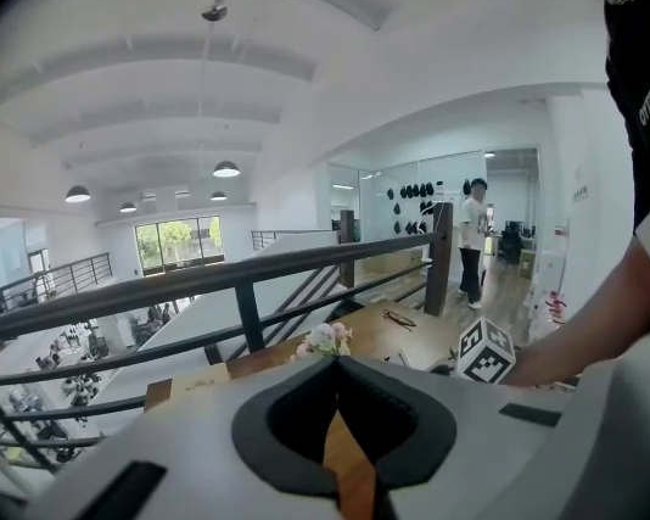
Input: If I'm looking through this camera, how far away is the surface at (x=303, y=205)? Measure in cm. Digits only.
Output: 377
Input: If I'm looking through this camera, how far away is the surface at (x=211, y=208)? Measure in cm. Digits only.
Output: 532
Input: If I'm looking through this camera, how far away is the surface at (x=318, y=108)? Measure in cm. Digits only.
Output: 250
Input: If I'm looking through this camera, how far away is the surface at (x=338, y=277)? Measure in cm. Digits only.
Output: 271
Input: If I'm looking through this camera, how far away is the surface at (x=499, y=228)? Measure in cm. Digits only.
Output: 458
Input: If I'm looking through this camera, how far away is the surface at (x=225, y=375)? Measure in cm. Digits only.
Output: 39
